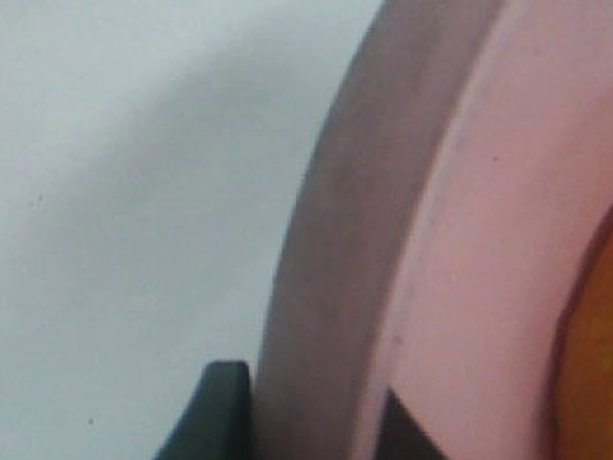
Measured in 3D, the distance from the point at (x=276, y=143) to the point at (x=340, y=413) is ten inches.
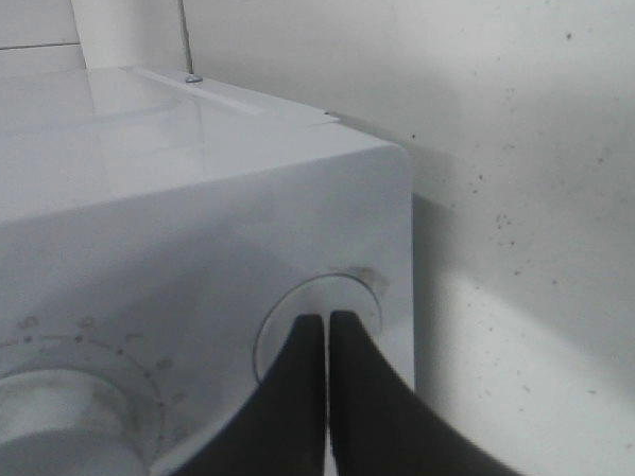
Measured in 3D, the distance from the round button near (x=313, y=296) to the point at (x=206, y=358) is one inch.
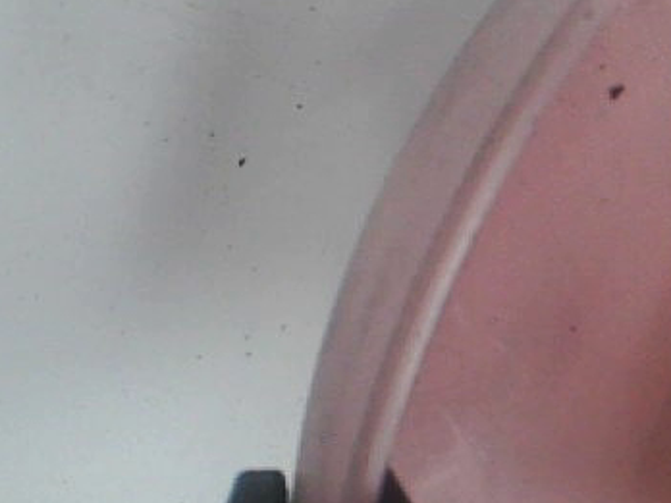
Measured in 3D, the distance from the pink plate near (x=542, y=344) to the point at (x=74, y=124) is four inches.
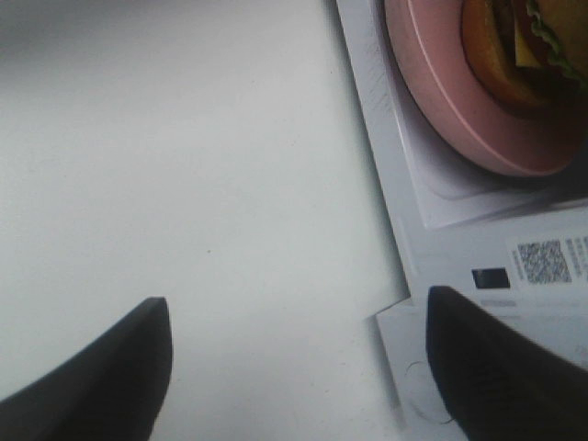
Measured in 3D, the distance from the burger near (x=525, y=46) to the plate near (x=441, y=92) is three inches.
